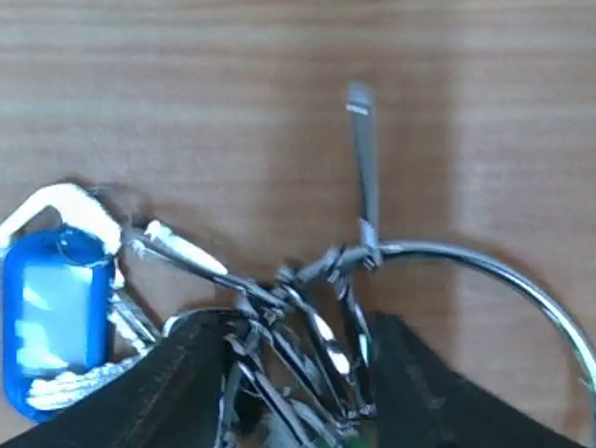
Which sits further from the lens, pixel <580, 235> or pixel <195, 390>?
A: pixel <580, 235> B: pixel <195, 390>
A
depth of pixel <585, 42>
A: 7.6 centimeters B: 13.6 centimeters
B
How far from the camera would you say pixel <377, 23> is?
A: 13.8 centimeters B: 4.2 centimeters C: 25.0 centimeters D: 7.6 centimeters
A
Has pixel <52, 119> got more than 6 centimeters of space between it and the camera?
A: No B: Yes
B
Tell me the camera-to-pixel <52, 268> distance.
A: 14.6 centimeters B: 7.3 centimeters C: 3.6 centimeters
A
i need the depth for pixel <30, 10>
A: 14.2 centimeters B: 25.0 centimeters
A
